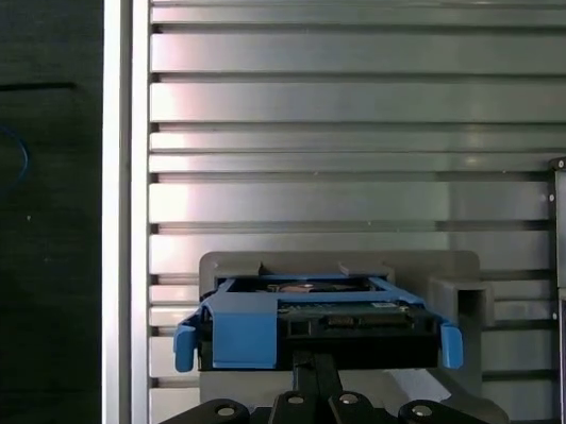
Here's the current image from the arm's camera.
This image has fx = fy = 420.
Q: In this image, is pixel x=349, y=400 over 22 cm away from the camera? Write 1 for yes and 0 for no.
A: 0
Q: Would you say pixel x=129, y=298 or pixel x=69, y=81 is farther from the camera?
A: Pixel x=69, y=81
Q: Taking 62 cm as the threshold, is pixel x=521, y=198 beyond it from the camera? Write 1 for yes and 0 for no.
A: 0
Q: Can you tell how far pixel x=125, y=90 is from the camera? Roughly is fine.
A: 33 cm
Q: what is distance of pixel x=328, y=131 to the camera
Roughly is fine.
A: 33 cm
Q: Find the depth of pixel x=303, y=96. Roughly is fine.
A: 33 cm
